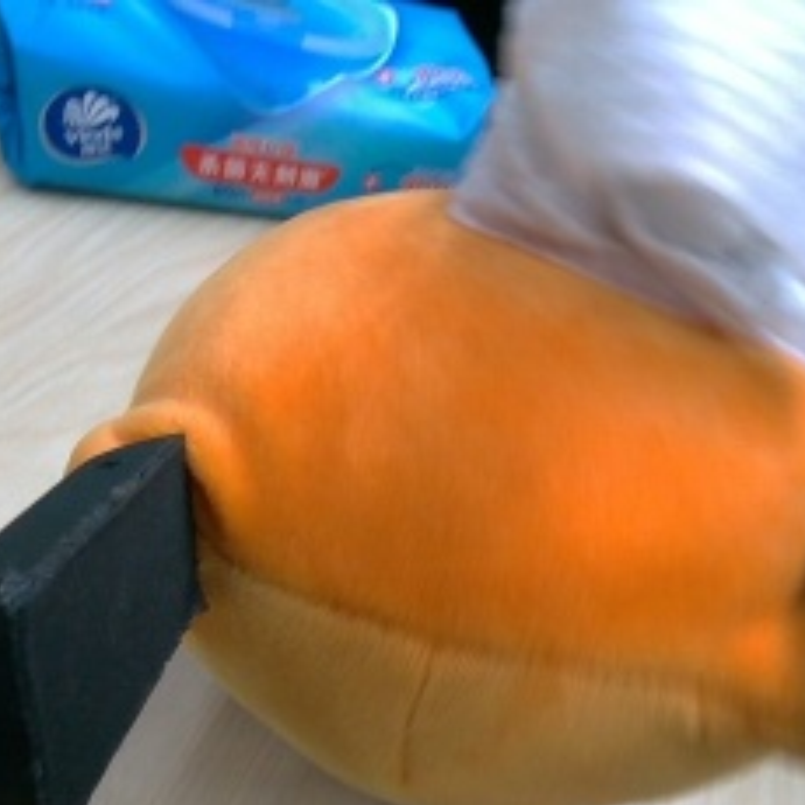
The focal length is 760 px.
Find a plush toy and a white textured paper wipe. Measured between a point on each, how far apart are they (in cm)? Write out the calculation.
Plush toy: at (516, 453), depth ≈ 8.3 cm
White textured paper wipe: at (733, 155), depth ≈ 8.7 cm
Gap across the image ≈ 4.3 cm
Depth gap = 8.7 − 8.3 = 0.4 cm
Total distance = √(gap across the image² + depth gap²) = √(4.3² + 0.4²) = 4.3 cm
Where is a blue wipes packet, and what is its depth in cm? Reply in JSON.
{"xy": [253, 106], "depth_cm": 28.5}
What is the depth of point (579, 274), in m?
0.09
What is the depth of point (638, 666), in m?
0.10
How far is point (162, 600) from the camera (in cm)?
8.4
